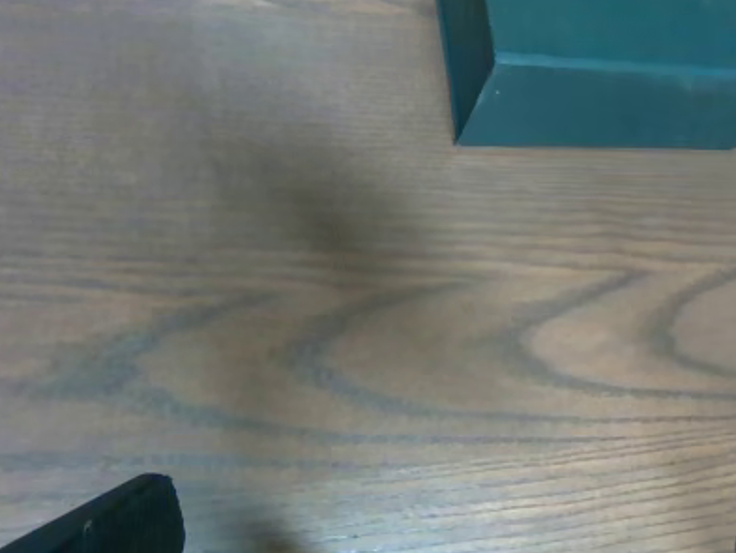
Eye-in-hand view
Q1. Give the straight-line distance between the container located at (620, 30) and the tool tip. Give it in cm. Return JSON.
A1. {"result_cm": 29.1}

